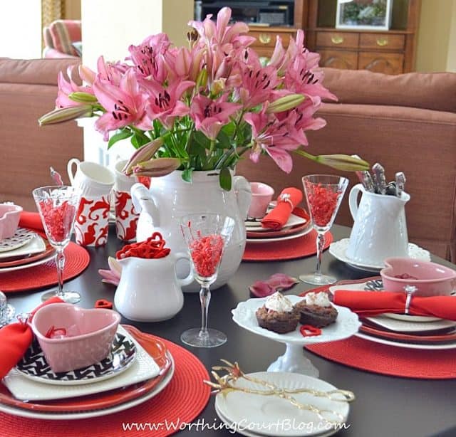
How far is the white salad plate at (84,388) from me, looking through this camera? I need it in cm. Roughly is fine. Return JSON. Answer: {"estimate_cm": 148}
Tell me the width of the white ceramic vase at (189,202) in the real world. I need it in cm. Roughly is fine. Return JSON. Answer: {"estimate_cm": 20}
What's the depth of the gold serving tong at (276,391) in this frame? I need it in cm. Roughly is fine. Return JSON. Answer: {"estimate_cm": 150}
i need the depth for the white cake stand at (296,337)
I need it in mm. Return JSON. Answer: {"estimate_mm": 1547}
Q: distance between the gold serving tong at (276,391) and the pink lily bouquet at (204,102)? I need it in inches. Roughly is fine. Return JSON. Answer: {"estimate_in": 19}
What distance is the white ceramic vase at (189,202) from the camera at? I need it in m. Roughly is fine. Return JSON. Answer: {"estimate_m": 1.89}
